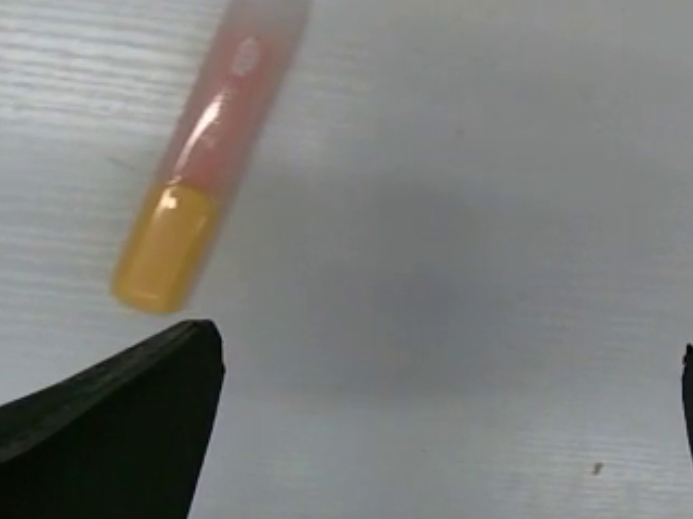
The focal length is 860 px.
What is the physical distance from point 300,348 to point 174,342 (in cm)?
17.9

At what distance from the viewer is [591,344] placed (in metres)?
0.329

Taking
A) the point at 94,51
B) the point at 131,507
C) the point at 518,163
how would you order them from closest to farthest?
1. the point at 131,507
2. the point at 94,51
3. the point at 518,163

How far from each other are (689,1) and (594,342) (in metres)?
0.137

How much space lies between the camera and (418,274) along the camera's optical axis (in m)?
0.316

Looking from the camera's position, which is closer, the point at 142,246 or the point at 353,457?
the point at 142,246

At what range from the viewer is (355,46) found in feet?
0.978

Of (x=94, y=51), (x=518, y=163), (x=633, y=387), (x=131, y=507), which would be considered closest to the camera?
(x=131, y=507)

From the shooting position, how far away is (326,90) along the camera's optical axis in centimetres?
30.0

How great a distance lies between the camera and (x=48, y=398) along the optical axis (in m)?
0.113

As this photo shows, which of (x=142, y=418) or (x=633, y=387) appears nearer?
(x=142, y=418)

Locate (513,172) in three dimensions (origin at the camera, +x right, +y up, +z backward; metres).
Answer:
(0.062, 0.032, -0.312)

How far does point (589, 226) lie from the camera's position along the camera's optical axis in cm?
32.0

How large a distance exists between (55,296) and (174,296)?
0.040 meters

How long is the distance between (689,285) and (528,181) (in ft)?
0.269

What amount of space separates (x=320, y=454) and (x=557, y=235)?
12.2cm

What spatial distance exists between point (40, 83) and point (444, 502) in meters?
0.209

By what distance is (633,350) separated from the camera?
332 millimetres

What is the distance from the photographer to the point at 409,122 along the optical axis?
30.5 centimetres

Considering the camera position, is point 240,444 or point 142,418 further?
point 240,444

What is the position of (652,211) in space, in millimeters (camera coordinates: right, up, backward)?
(120, 19, -322)

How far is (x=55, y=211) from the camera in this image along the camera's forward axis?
29.9cm

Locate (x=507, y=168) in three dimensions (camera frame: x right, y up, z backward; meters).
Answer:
(0.060, 0.034, -0.312)
